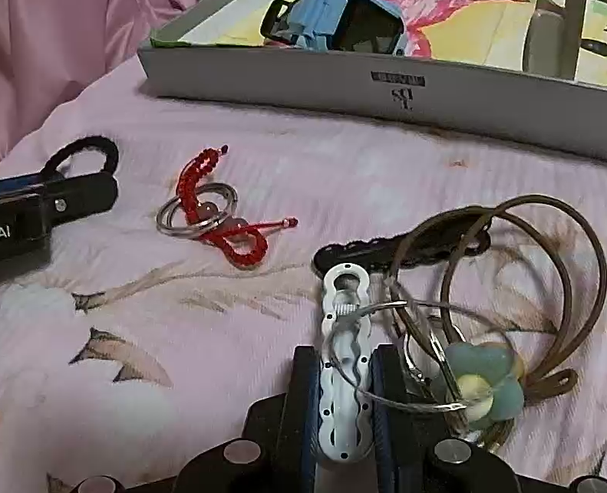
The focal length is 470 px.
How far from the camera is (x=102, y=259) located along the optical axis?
15.8 centimetres

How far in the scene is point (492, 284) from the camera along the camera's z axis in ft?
0.444

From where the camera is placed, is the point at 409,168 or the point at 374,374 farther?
the point at 409,168

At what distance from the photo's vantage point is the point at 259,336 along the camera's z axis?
13.3 cm

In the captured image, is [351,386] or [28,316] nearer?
[351,386]

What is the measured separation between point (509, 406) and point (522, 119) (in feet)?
0.387

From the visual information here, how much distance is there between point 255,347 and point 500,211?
90 mm

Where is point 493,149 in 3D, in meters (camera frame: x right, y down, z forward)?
(0.076, -0.039, 0.177)

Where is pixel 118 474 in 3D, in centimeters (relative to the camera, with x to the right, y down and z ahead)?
(-4.7, 5.7, 10.2)

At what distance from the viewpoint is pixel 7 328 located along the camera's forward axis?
0.439ft

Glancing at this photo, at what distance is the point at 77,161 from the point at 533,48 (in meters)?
0.222

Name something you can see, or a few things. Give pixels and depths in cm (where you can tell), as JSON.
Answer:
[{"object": "red braided bracelet", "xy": [189, 183]}, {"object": "shallow grey box", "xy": [488, 107], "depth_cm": 17.1}, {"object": "blue watch", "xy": [334, 19], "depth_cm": 19.1}, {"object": "white perforated clip", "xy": [343, 390], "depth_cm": 10.7}, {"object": "beige clip", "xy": [588, 31]}]

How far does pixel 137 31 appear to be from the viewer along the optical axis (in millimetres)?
529

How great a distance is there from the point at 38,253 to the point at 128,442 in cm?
9.1

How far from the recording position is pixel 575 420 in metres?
0.098

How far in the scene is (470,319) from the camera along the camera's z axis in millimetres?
129

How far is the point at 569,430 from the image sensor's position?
97 millimetres
